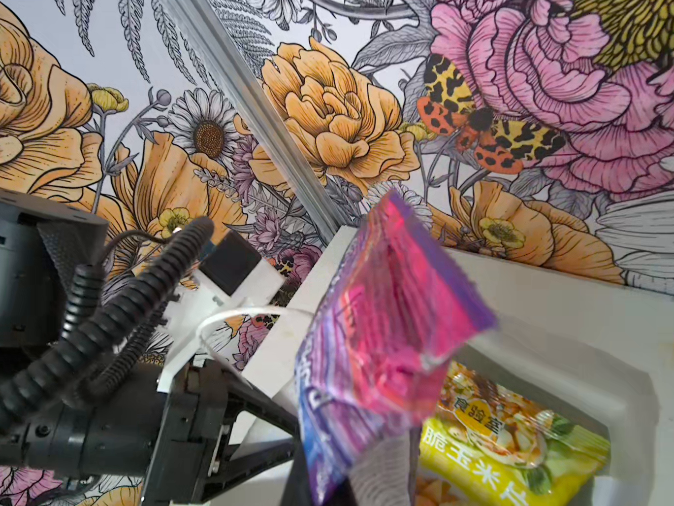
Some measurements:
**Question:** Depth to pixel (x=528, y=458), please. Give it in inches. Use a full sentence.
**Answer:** Seen from the camera, pixel (x=528, y=458) lies at a depth of 8.6 in.

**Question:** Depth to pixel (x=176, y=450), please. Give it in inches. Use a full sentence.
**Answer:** Seen from the camera, pixel (x=176, y=450) lies at a depth of 6.3 in.

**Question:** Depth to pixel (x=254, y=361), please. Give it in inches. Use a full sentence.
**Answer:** Seen from the camera, pixel (x=254, y=361) lies at a depth of 23.5 in.

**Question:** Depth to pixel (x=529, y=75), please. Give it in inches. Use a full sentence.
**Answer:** Seen from the camera, pixel (x=529, y=75) lies at a depth of 11.8 in.

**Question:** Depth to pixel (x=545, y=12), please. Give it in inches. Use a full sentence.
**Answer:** Seen from the camera, pixel (x=545, y=12) lies at a depth of 10.3 in.

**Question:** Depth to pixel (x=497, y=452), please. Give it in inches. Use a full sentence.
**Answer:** Seen from the camera, pixel (x=497, y=452) lies at a depth of 8.9 in.

